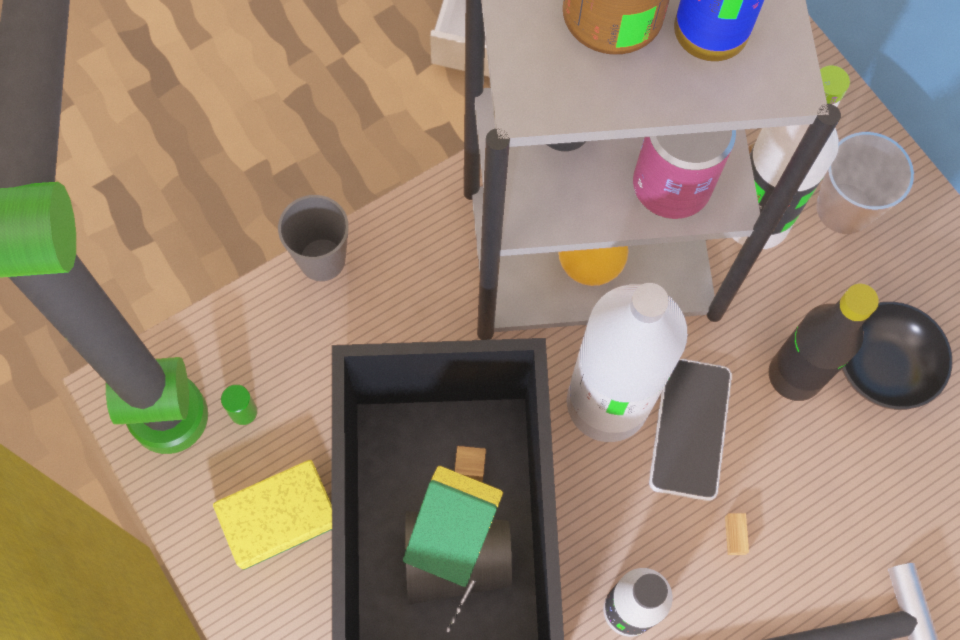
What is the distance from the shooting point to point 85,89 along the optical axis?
236.5 cm

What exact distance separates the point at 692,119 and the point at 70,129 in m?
1.686

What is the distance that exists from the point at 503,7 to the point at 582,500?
1.785 ft

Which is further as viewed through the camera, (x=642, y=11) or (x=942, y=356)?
(x=942, y=356)

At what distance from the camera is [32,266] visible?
839 mm

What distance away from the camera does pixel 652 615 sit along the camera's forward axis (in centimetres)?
114.1

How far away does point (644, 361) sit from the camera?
3.552 feet

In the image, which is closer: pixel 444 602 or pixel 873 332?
pixel 444 602

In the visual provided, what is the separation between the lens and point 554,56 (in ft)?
3.137

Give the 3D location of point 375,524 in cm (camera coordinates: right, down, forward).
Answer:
(-10.7, 20.9, 128.0)

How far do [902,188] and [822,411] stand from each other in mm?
251

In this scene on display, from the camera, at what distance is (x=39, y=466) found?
212.5cm

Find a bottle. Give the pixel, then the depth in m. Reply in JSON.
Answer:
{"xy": [625, 360], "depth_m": 1.085}

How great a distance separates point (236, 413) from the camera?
50.01 inches

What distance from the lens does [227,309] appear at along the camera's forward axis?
4.454 feet

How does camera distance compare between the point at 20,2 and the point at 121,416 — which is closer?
the point at 20,2

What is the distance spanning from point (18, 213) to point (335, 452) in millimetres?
402

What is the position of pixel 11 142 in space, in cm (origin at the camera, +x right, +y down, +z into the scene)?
(-32.1, -12.2, 85.9)

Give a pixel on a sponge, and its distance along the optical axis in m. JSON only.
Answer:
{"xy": [275, 514], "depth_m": 1.254}
